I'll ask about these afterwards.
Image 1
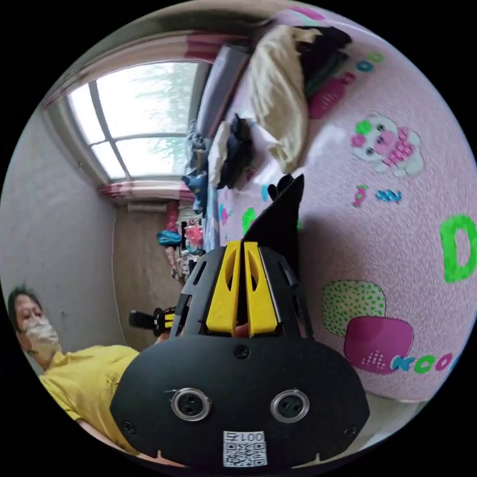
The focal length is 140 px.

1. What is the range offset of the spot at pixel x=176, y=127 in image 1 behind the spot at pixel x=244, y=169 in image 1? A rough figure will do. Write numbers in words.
Ninety-one centimetres.
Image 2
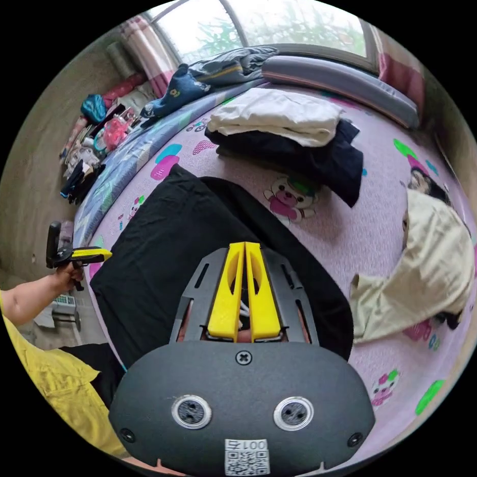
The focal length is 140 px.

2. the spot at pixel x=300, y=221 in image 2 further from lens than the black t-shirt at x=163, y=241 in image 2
No.
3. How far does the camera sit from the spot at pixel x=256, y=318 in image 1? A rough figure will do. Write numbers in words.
Six centimetres.
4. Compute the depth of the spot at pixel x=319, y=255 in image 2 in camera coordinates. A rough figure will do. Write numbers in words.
Twenty-six centimetres.
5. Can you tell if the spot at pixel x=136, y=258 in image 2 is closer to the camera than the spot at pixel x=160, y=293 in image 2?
No.
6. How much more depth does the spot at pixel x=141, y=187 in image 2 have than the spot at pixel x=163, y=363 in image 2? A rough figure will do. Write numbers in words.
Forty-nine centimetres.
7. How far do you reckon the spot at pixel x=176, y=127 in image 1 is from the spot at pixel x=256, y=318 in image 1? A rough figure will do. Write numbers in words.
Two hundred fifty-four centimetres.
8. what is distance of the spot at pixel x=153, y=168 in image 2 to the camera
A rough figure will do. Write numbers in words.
Fifty-five centimetres.
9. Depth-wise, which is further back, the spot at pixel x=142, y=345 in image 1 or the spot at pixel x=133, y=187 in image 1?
The spot at pixel x=142, y=345 in image 1.
